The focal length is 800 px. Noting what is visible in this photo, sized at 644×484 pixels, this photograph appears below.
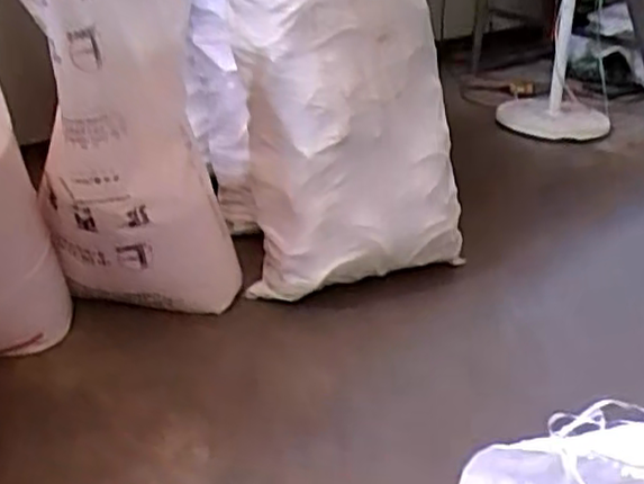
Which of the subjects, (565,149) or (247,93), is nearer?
(247,93)

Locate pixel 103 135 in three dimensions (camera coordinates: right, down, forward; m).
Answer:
(-0.357, -0.174, 1.310)

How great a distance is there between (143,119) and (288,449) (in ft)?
2.28

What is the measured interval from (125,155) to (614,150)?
1.31 meters

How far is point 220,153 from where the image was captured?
172.1 centimetres

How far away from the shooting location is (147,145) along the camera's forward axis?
55.71 inches

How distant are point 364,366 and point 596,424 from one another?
3.799 feet

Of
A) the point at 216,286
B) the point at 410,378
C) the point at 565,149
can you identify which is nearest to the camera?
the point at 216,286

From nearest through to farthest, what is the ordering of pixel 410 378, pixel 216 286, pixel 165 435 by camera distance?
pixel 165 435 < pixel 216 286 < pixel 410 378

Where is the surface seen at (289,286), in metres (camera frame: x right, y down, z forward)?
(-0.062, 0.084, 1.504)

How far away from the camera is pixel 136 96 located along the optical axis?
1506 millimetres

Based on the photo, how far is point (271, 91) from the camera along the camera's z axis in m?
1.51

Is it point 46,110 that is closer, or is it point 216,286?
point 216,286

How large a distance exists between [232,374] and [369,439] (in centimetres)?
30.3

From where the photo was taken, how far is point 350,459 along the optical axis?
1564 millimetres

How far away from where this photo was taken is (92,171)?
52.04 inches

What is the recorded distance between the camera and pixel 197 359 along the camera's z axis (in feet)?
5.26

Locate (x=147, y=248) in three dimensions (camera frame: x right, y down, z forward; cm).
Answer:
(-30.7, 1.1, 140.2)

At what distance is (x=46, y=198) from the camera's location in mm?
1567

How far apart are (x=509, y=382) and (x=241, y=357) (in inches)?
20.81

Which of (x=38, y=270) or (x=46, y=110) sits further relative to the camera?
(x=46, y=110)

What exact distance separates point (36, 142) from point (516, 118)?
127.8cm

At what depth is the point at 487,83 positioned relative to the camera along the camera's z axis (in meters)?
2.53
